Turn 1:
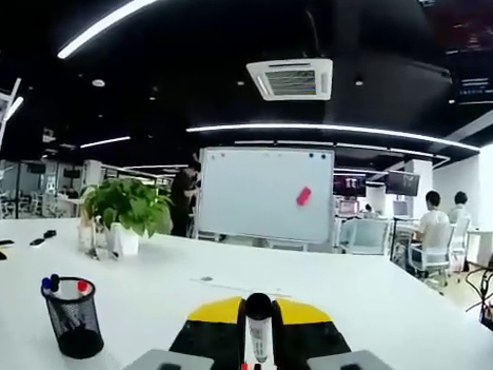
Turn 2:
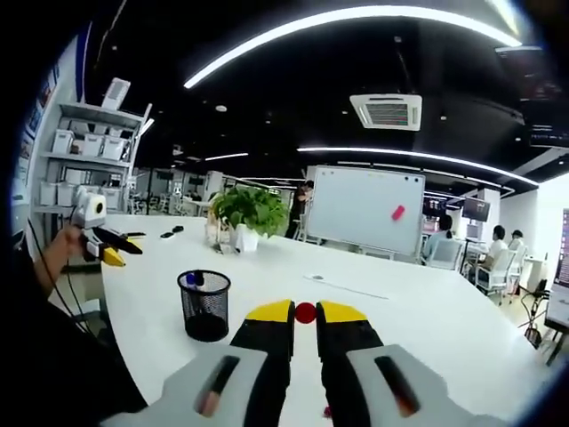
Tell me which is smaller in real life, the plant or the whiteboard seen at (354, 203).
The plant.
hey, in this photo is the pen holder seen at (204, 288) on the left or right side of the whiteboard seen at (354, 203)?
Left.
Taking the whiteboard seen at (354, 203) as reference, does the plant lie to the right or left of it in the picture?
Left.
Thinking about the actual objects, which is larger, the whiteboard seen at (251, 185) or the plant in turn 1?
The whiteboard.
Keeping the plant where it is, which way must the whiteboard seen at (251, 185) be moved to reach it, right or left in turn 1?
Left.
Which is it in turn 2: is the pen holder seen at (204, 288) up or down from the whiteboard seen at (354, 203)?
Down.
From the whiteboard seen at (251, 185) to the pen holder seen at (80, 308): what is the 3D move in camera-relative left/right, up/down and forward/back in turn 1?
Left: 22.6 centimetres, down: 23.8 centimetres, back: 128.8 centimetres.
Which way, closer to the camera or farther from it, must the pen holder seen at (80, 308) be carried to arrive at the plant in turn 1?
Farther.
